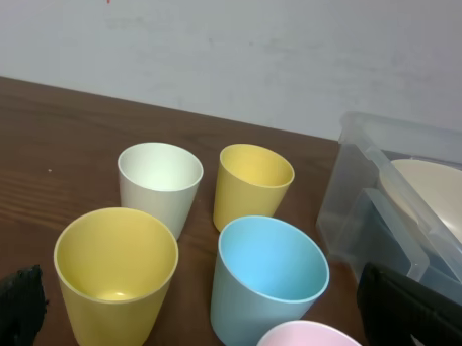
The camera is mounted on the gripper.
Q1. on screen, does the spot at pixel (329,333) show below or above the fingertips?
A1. Below

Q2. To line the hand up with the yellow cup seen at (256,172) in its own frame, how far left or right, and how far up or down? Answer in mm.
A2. right 68 / down 93

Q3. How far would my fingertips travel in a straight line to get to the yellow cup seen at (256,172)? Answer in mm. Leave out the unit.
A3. 273

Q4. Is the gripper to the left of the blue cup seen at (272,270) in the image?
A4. Yes

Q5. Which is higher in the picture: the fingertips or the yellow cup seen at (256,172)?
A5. The yellow cup seen at (256,172)

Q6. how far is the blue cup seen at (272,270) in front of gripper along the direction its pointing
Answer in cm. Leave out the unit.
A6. 13.4

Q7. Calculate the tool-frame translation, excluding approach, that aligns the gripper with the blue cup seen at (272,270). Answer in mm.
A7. right 64 / down 126

